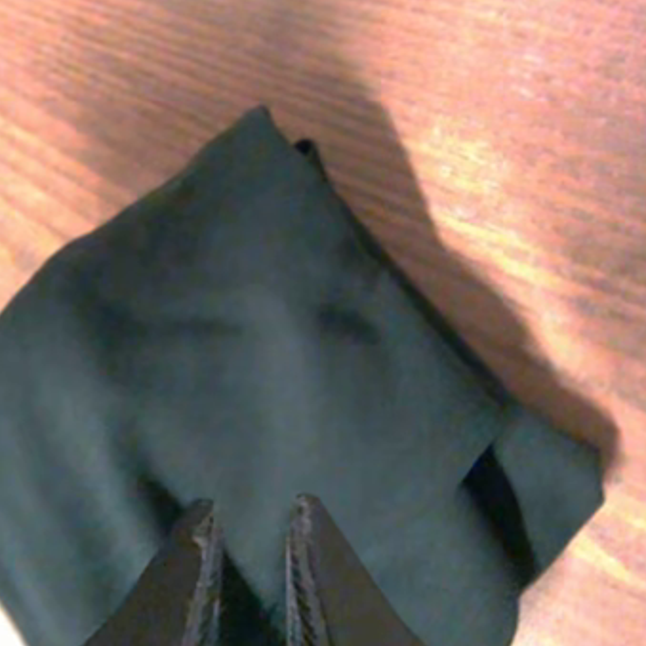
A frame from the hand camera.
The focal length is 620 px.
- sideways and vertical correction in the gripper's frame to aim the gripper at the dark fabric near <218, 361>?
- 1.2 cm to the left, then 2.3 cm down
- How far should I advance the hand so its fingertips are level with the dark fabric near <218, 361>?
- 10.2 cm
